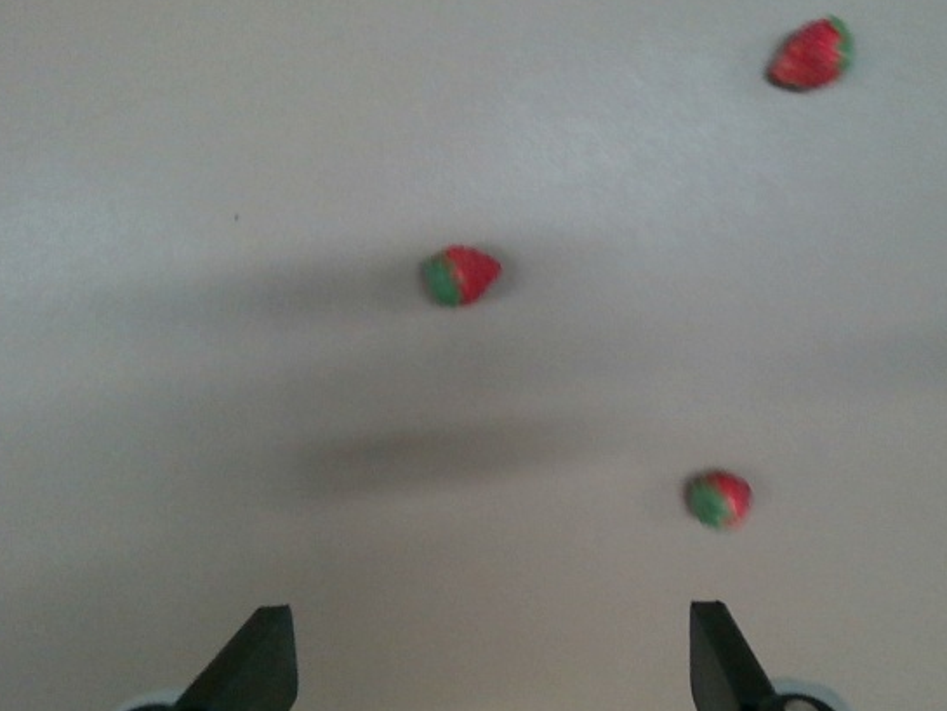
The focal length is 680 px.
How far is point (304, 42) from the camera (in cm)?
34.6
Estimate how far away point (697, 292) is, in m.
0.376
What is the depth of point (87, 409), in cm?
38.9
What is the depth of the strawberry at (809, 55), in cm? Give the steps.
Physical size ≈ 3.0 cm
Opposite edges: (796, 29), (823, 84)
Size in pixels = sqrt((823 - 796)^2 + (84 - 29)^2) = 61 px
Depth = focal length * physical size / size in pixels = 680 * 3.0 / 61 = 33.4 cm
